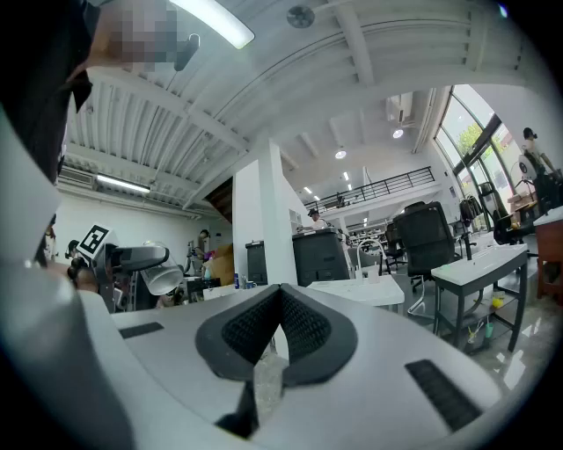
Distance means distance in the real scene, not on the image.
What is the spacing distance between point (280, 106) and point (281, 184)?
1042 millimetres

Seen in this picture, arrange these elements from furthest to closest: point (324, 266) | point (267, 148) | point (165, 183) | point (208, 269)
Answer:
point (165, 183) > point (208, 269) > point (267, 148) > point (324, 266)

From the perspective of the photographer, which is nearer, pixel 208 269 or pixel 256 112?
pixel 256 112

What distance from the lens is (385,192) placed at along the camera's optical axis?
16.926 feet

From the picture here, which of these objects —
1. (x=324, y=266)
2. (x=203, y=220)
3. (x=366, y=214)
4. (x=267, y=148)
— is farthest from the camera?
(x=366, y=214)

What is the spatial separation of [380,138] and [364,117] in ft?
5.25

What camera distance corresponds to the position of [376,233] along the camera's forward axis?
5316 mm

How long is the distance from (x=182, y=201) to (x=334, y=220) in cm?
643.1

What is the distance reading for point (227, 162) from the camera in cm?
210.5

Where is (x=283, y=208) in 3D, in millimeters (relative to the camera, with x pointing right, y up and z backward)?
(20, 148, -1469)

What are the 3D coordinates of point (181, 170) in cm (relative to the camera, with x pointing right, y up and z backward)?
(-204.1, 106.1, -223.8)

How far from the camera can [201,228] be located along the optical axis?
13.674 feet

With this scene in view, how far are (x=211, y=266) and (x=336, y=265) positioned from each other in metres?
1.76

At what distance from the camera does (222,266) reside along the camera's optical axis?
1909 millimetres

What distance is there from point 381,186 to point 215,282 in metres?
7.06

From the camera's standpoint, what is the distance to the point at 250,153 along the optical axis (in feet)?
6.15

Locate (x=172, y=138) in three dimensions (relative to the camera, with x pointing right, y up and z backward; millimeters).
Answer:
(-1667, 1282, -1494)

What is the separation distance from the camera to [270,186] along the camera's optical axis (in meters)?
1.44

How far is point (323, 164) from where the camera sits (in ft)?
20.85

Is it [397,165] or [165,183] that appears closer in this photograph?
[165,183]

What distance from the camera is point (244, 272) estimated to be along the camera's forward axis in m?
1.92

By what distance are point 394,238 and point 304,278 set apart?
9.312 feet

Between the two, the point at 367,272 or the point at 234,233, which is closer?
the point at 367,272
